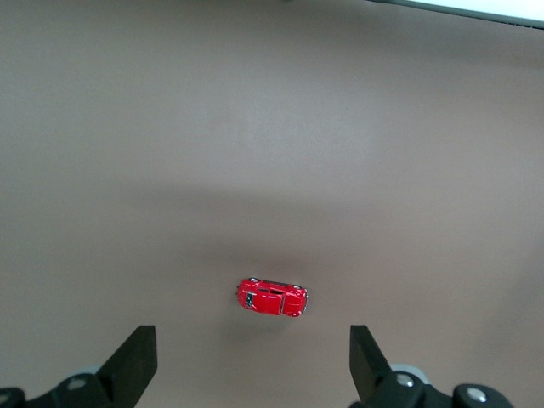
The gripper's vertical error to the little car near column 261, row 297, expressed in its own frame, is 9 centimetres down.
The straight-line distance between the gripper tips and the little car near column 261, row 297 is 31 centimetres.
